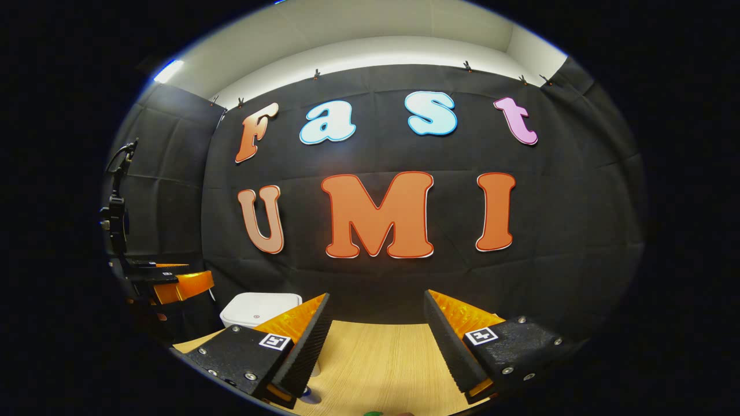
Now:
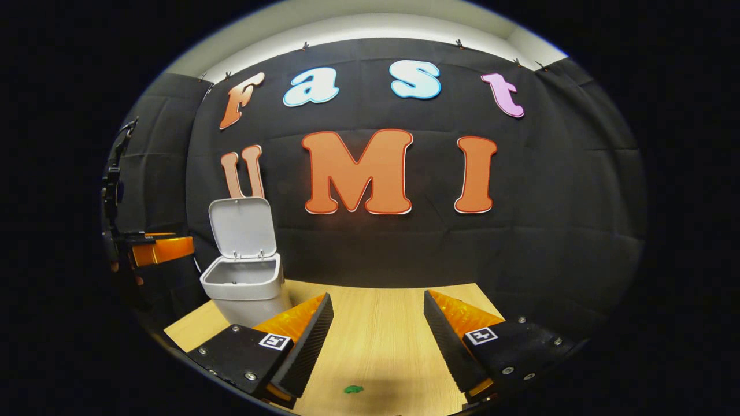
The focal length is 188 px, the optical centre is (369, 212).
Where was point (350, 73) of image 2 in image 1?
[365, 107]
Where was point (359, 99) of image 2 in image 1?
[377, 136]
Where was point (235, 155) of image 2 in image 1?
[252, 193]
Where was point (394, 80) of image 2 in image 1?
[411, 115]
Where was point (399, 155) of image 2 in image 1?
[420, 199]
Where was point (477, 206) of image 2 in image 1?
[498, 243]
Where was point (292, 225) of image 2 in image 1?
[313, 267]
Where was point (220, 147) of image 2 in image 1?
[236, 181]
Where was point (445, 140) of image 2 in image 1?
[465, 178]
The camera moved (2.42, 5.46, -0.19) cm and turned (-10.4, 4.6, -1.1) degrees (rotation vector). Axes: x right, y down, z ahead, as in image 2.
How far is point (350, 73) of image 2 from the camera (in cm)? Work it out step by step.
In image 1: (365, 107)
Lens distortion: too large to triangulate
Depth by eye ~ 54.1 cm
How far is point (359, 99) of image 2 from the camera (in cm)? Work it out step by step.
In image 1: (377, 136)
Lens distortion: too large to triangulate
Depth by eye ~ 57.1 cm
